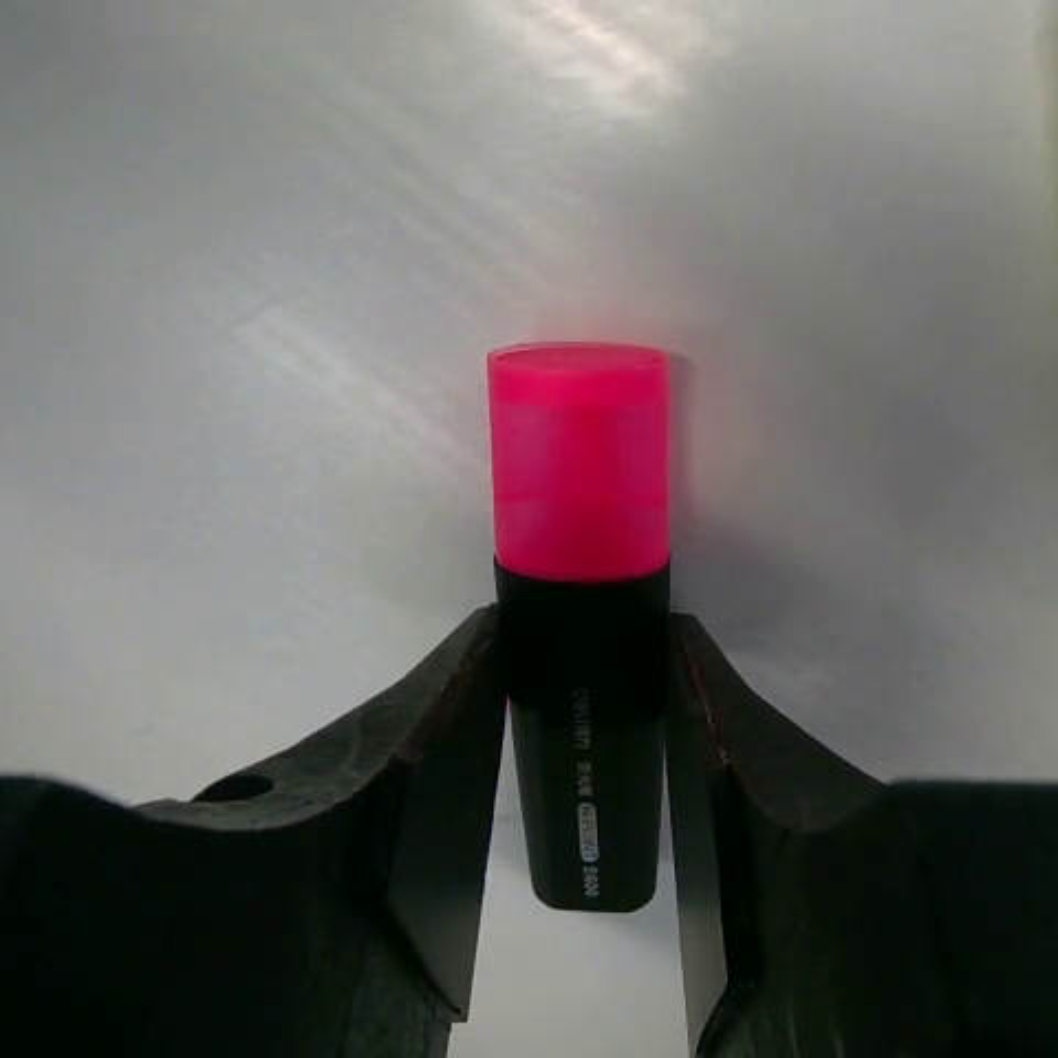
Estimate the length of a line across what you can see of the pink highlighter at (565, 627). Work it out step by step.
Real size ≈ 2.5 cm
Edges: (501, 627), (664, 627)
Size in the image = 664 − 501 = 163 px
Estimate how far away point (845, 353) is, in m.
0.129
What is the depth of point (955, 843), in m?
0.032
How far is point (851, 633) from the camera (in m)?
0.146
